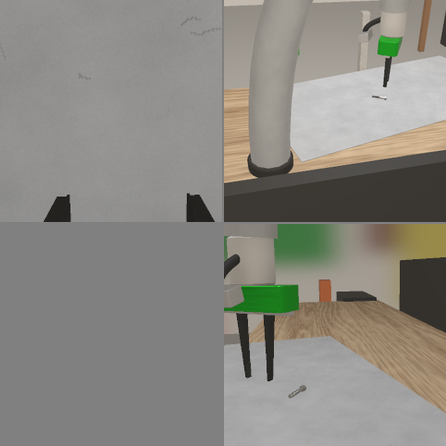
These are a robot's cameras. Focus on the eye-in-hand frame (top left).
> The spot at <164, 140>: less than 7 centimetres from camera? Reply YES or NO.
NO
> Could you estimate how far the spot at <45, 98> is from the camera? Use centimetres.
14.1 centimetres
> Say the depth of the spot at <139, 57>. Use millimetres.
136 millimetres
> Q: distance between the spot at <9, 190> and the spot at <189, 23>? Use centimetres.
8.8 centimetres
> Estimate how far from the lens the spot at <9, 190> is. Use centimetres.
15.0 centimetres
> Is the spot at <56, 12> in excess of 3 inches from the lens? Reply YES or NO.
YES
